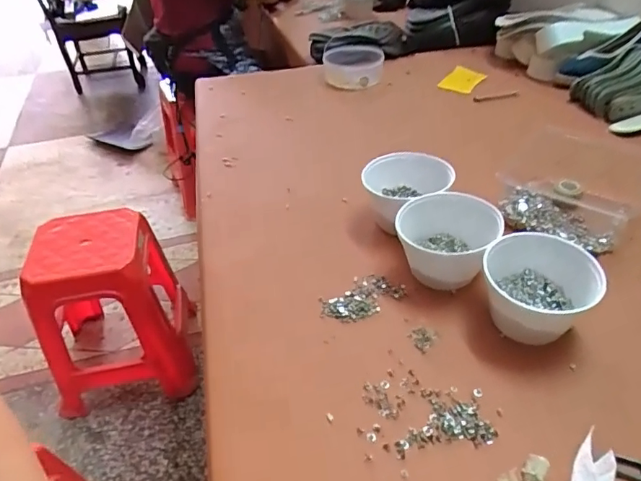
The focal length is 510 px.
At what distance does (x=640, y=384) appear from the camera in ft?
2.105

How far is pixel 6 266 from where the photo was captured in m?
2.129

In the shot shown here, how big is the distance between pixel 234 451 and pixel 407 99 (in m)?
0.799

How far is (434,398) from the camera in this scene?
1.805 ft

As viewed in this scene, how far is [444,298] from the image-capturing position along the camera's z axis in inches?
26.25

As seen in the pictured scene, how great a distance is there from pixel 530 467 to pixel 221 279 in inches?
19.00

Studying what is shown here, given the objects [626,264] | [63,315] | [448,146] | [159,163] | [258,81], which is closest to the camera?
[626,264]

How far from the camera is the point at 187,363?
1.439m

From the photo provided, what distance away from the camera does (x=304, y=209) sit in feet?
2.712

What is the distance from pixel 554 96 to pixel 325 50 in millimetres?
506

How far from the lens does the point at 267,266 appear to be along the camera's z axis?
78.7 cm

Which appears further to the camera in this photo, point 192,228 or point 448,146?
point 192,228

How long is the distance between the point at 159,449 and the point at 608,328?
3.893ft

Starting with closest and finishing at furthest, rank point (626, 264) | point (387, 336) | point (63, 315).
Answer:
point (387, 336), point (626, 264), point (63, 315)

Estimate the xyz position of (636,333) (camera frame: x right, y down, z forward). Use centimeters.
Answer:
(38.8, 11.4, 62.9)

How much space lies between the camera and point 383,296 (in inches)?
26.12

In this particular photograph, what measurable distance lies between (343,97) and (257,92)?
7.66 inches

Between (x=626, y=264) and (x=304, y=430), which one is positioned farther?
(x=626, y=264)

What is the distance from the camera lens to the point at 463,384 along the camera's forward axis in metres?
0.584

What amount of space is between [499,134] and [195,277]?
3.877ft

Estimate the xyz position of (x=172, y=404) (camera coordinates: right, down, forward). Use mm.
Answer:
(-427, 473, 1482)

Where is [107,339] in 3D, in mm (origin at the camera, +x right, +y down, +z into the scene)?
(-701, 325, 1688)

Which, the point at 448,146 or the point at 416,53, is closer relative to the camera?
the point at 448,146
